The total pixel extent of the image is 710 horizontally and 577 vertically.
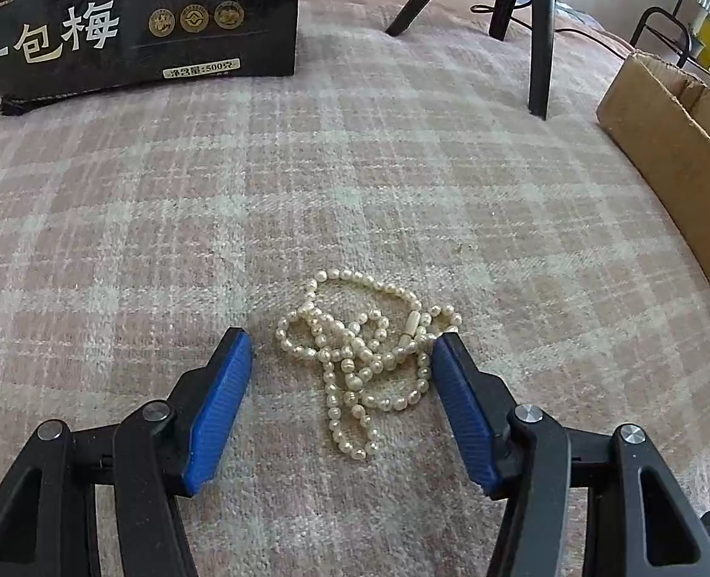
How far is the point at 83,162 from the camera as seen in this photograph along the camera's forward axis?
0.144m

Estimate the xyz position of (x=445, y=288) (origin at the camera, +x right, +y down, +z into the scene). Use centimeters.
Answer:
(3.3, 0.0, 13.7)

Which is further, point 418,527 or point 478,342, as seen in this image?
point 478,342

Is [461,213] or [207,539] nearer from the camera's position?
[207,539]

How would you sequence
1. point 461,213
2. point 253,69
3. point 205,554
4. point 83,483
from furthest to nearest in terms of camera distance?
point 253,69
point 461,213
point 205,554
point 83,483

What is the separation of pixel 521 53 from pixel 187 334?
1.110 feet

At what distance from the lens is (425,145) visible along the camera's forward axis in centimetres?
17.6

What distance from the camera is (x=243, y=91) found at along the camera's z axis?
0.184m

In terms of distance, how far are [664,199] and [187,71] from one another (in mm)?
310

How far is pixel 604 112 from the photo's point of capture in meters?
0.212

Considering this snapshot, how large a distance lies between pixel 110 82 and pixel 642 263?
0.318 meters

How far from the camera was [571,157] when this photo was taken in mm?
193

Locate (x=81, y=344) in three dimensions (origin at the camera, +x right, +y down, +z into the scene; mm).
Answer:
(-94, 23, 106)

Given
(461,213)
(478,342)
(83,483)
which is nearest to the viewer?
(83,483)

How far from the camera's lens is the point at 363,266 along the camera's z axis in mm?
137

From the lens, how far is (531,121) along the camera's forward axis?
0.680ft

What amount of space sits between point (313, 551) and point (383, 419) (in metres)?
0.047

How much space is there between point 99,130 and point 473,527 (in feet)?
0.790

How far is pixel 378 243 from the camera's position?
14.3cm

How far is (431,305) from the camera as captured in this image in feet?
0.436

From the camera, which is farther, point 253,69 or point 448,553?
point 253,69

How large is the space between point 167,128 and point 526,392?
197mm

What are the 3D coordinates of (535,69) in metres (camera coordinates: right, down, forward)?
(0.128, -0.146, 0.208)
